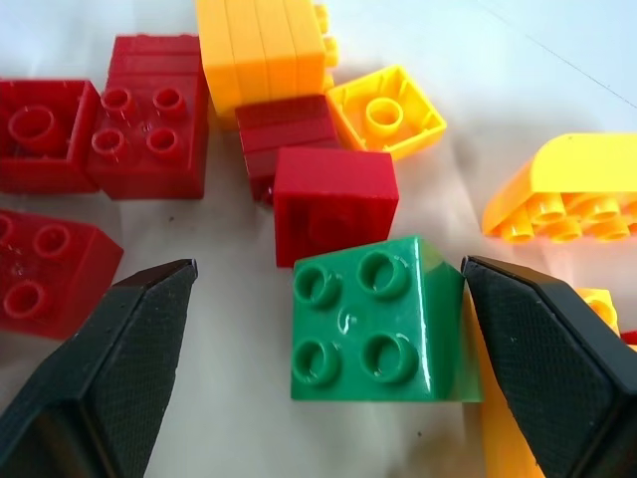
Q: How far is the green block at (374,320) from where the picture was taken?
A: 3.3in.
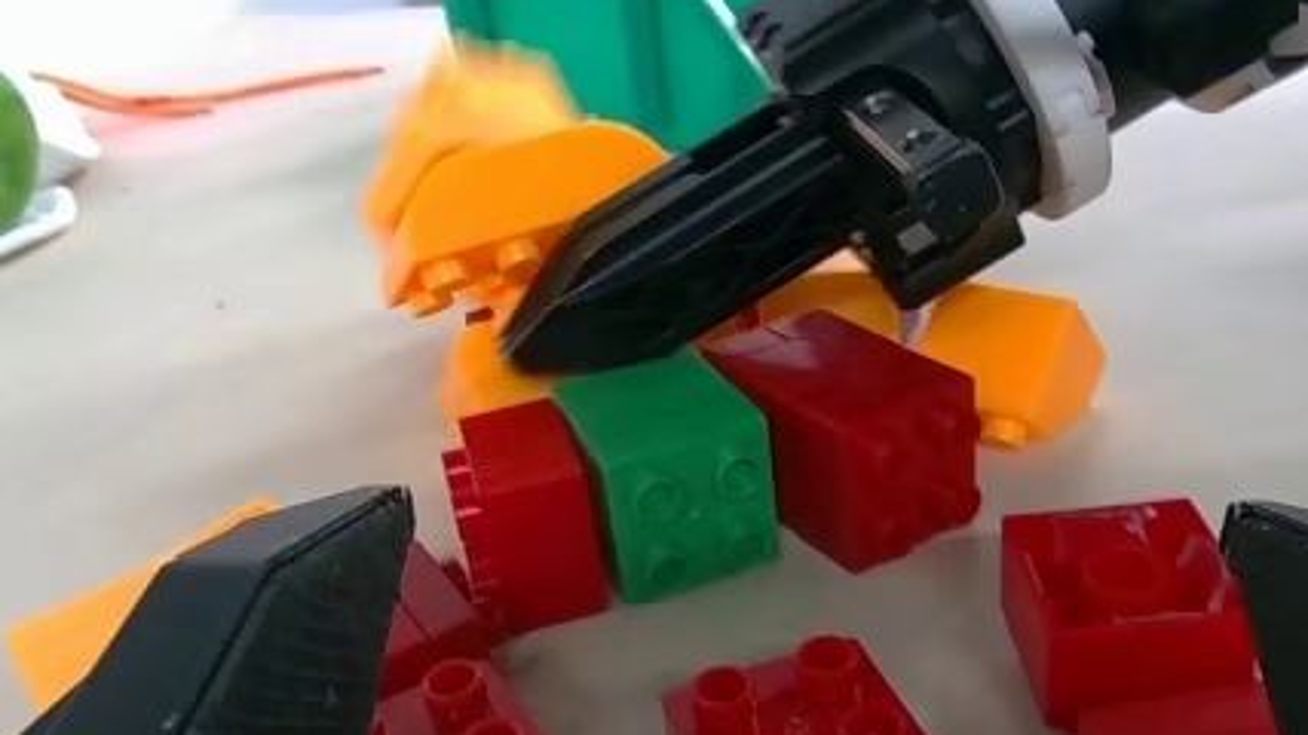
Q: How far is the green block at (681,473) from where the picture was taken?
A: 8.0in.
